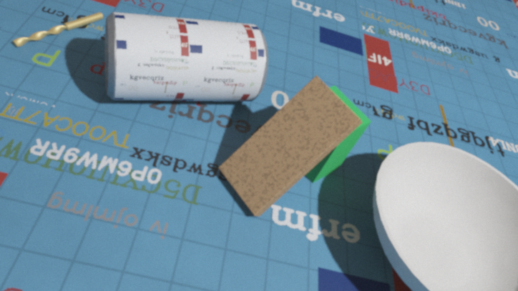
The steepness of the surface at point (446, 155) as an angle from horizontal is 73°.
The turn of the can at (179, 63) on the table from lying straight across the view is 15°.
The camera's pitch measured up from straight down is 43°.
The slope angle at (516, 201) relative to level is 73°.
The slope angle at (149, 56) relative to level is 48°.
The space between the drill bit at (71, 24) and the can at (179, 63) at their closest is 5.2cm.
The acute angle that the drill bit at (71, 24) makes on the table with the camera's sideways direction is 51°.
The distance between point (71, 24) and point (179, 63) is 13.2cm.
